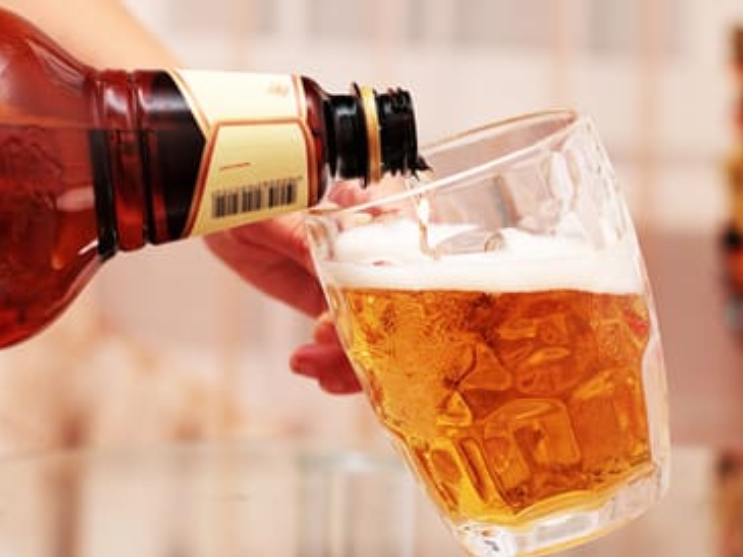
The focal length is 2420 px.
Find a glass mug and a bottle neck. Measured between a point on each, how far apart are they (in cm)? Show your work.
Glass mug: at (505, 332), depth: about 70.2 cm
Bottle neck: at (233, 151), depth: about 68.8 cm
Difference in the image plane: about 9.3 cm
Depth difference = 70.2 - 68.8 = 1.4 cm
Total distance = sqrt(difference in the image plane^2 + depth difference^2) = sqrt(9.3^2 + 1.4^2) = 9.4 cm
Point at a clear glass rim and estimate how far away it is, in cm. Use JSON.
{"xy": [473, 171], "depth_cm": 68.7}
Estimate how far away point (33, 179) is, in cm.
69.0
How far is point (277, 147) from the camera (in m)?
0.69
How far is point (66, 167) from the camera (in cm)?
69.0
